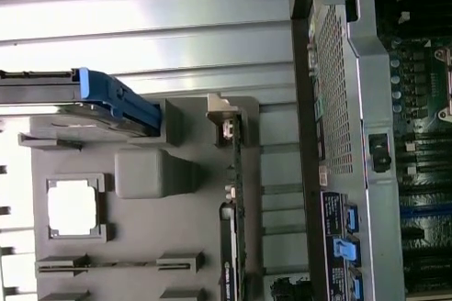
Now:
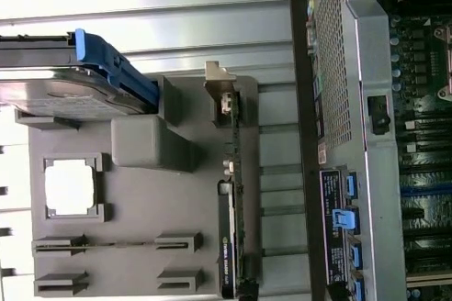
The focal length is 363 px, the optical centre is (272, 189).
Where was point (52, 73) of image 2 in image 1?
[56, 109]
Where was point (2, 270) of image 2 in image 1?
[5, 289]
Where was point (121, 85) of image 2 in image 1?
[124, 114]
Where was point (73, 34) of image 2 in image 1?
[77, 71]
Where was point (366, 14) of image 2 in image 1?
[367, 52]
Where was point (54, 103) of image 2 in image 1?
[57, 130]
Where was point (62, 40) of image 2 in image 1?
[65, 77]
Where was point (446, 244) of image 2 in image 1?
[446, 264]
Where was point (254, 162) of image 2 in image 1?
[256, 183]
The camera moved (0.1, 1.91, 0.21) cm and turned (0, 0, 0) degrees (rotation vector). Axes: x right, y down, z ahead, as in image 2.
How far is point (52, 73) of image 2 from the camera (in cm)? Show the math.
Match in image 1: (56, 109)
Lens distortion: small
With the camera's turn undone = (56, 109) rotated by (0, 0, 0) degrees = (56, 109)
Shift in y = 109 - 73 = 36 px
Pixels from centre = 109 - 189 = -80 px
Depth = (focal length * move down - pixels from centre * move ahead) / shift = (363 * 1.91 - (-80) * 0.21) / 36 = (693.33 - (-16.8)) / 36 = 710.13 / 36 = 19.7 cm
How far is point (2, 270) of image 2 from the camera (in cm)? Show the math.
Match in image 1: (5, 289)
Lens distortion: too large to triangulate
Depth ≈ 35.1 cm
